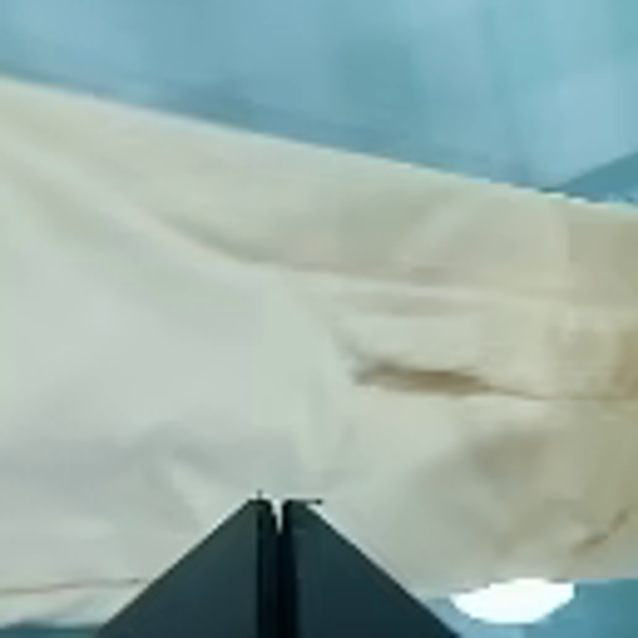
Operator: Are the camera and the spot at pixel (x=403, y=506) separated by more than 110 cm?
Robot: nope
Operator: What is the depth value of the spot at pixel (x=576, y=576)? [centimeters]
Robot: 53.9 cm
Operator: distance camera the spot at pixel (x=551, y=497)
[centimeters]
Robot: 51.9 cm
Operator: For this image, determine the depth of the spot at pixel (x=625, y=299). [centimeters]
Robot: 53.0 cm
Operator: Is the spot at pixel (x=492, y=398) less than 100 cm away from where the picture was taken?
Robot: yep
